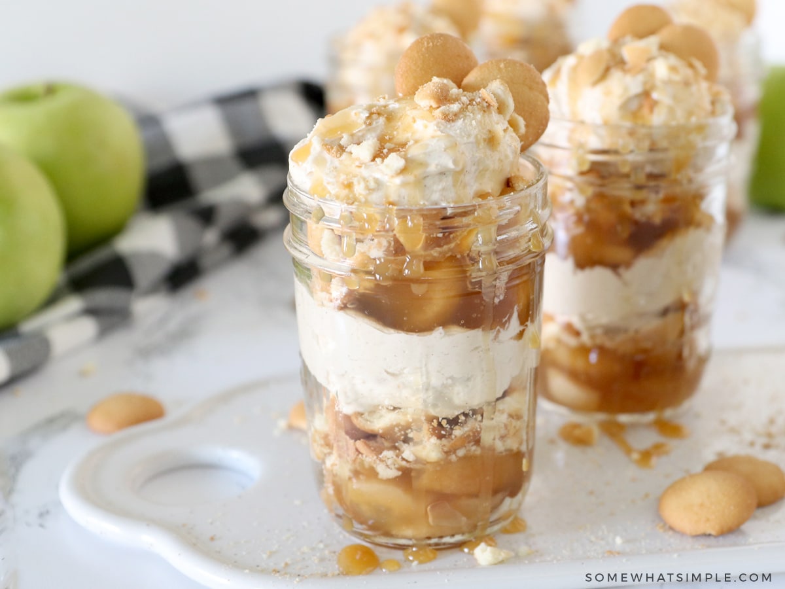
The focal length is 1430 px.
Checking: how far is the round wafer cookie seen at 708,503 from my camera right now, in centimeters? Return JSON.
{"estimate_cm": 42.0}
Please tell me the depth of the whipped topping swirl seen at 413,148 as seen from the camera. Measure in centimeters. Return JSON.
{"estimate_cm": 38.1}
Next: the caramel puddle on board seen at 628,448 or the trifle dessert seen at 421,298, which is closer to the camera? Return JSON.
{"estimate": "trifle dessert"}
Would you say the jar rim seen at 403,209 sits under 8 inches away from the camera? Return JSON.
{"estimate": false}
